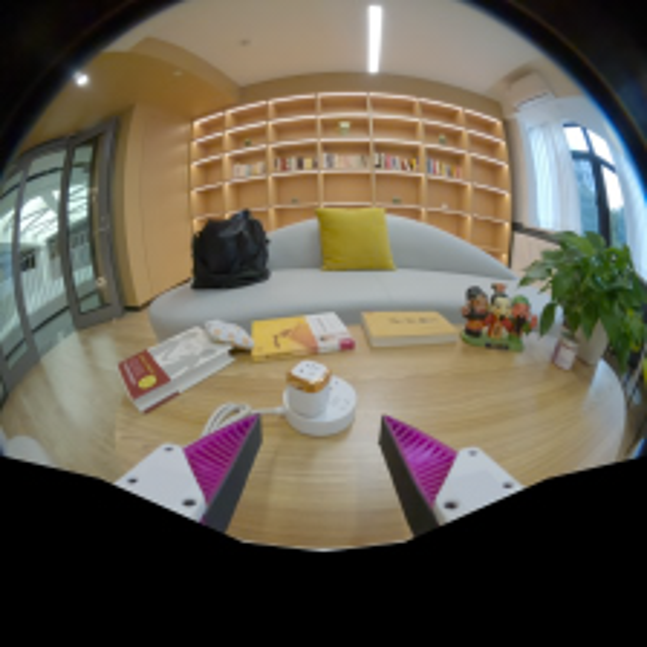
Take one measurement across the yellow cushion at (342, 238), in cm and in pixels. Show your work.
True size ≈ 34.5 cm
Edges: (320, 240), (384, 236)
Size in the image = √((384 − 320)² + (240 − 236)²) = 64 px
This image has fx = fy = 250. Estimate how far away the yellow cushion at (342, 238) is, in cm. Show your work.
Distance = focal length × true size / size in the image = 250 × 34.5 / 64 = 134.8 cm
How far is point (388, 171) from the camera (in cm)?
226.8
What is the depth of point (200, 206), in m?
2.618
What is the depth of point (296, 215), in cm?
270.0
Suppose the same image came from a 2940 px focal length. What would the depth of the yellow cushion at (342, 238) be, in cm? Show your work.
Distance = focal length × true size / size in the image = 2940 × 34.5 / 64 = 1584.8 cm
